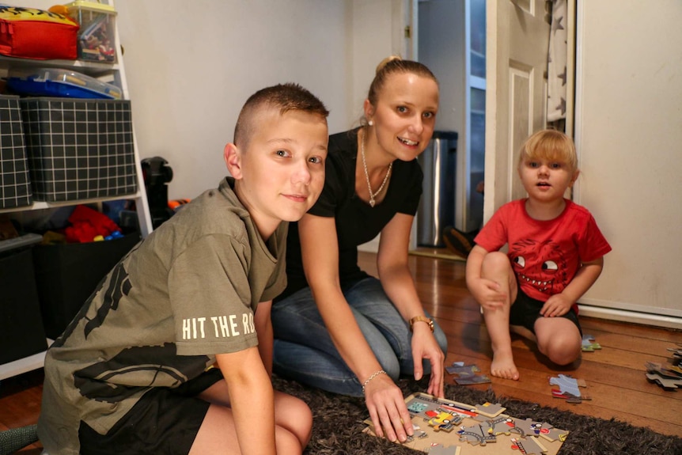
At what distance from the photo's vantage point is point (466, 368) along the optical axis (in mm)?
1799

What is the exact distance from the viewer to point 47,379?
1.11 m

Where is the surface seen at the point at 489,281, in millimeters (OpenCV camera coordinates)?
(521, 189, 1936)

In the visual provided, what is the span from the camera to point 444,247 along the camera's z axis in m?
3.93

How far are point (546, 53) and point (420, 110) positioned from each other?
1318 millimetres

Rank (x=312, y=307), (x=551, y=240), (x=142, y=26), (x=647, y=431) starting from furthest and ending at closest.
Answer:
(x=142, y=26) → (x=551, y=240) → (x=312, y=307) → (x=647, y=431)

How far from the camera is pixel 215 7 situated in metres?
2.85

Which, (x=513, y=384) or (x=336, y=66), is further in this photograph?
(x=336, y=66)

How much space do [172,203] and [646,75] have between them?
2.01m

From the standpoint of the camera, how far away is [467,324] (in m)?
2.29

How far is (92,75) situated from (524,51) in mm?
1735

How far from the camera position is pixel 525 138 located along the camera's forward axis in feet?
7.67

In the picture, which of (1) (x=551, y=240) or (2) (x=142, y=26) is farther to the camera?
(2) (x=142, y=26)

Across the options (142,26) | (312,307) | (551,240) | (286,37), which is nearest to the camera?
(312,307)

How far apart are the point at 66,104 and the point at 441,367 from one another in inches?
56.4

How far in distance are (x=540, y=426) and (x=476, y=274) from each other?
692mm

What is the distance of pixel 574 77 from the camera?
234 centimetres

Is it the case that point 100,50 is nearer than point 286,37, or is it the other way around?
point 100,50

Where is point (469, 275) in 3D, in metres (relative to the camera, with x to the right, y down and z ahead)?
(0.46, 0.17, 1.98)

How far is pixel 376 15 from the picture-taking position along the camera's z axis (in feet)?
11.8

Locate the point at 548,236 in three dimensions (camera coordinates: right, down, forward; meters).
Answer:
(0.75, 0.03, 2.00)

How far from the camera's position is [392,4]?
3523 mm

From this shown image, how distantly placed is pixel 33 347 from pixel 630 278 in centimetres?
223
